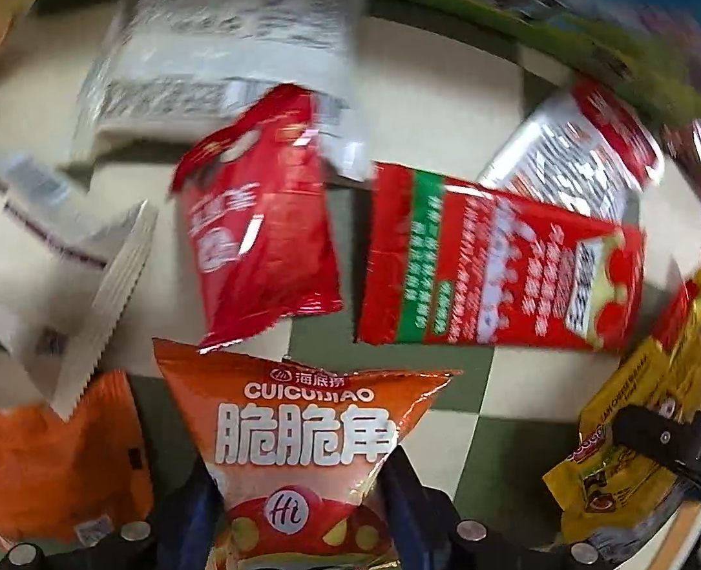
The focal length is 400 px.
Q1. Quick one: depth of pixel (x=167, y=196)?
A. 1.5 in B. 4.2 in C. 2.1 in D. 3.0 in
A1. B

Q2. the depth at pixel (x=302, y=20)?
A. 1.5 in B. 2.6 in C. 4.3 in D. 7.3 in
A2. C

Q3. Is the separation between pixel (x=502, y=375) and the camera under 10 in?
A. Yes B. No
A3. A

Q4. Between pixel (x=395, y=360) and pixel (x=502, y=375), how far is it?
A. 1.7 in B. 2.9 in
A4. A

Q5. Check: pixel (x=395, y=360) nearer than 10 in to camera?
A. No B. Yes
A5. B

Q6. checking depth order, pixel (x=88, y=446) or pixel (x=470, y=99) nearer the camera?
A. pixel (x=88, y=446) B. pixel (x=470, y=99)
A6. A

Q7. how far away is pixel (x=88, y=446) from pixel (x=100, y=420)
A7. 0.5 in

Q8. Is pixel (x=100, y=420) less than 6.9 in out from the lens?
A. Yes B. No
A8. A

